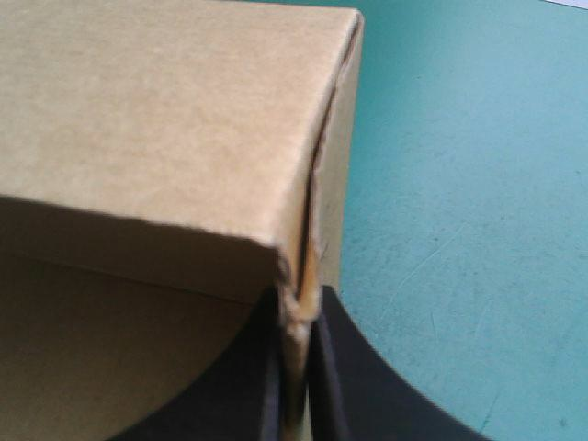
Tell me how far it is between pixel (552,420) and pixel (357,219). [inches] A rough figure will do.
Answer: 6in
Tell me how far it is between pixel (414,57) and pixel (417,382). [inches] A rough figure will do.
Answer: 11in
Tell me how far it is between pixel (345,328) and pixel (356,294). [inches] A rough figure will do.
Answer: 7in
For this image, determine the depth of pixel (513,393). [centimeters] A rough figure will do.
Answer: 24cm
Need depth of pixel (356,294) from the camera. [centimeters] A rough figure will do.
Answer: 27cm
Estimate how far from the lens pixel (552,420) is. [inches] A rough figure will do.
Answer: 9in
